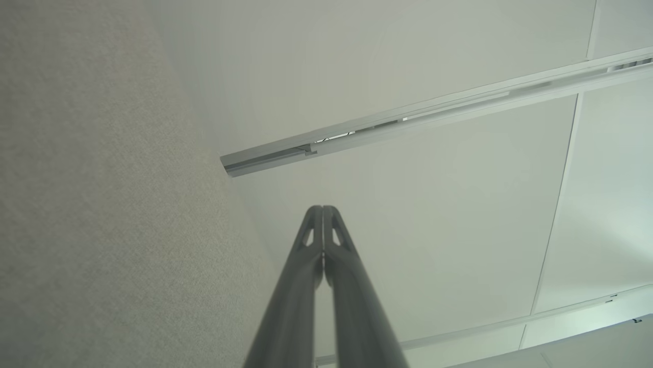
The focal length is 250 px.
[request] What's the 3D distance the spot at (79, 351) to the spot at (59, 355)?
[reply] Roughly 11 mm
[request] The spot at (59, 355) is it farther from camera than the spot at (199, 57)?
[reply] No
[request] please estimate depth for the spot at (78, 269)
[reply] Roughly 150 mm
